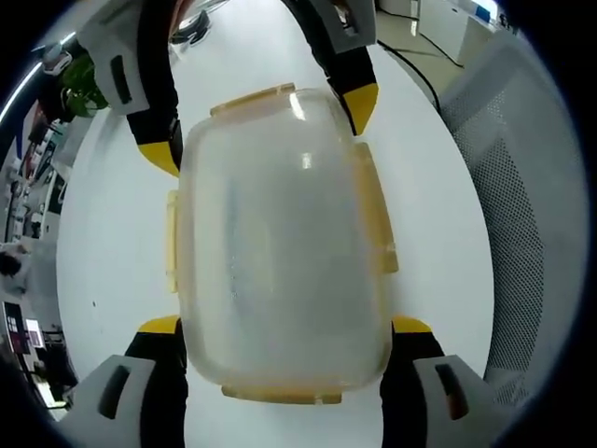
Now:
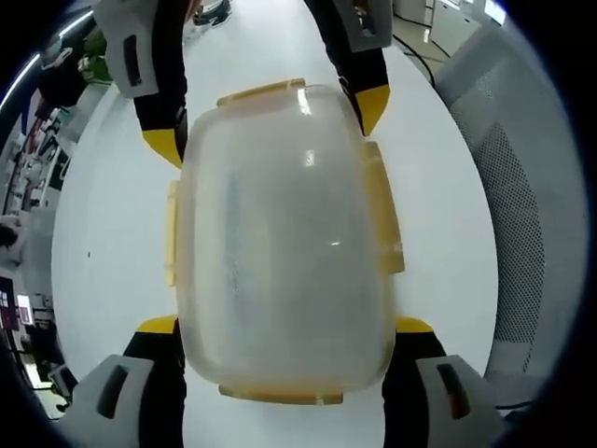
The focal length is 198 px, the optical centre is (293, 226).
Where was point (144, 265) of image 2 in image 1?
hidden
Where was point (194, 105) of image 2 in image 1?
hidden
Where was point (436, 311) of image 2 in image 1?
hidden
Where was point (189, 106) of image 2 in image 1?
hidden
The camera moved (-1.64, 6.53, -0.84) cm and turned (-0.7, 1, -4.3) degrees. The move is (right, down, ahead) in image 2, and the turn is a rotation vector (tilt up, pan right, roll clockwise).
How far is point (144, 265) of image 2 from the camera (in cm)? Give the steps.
Same point in image 1: hidden, so can't triangulate
Estimated depth ≈ 18.7 cm
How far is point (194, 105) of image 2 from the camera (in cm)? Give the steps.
Same point in image 1: hidden, so can't triangulate
Estimated depth ≈ 23.0 cm
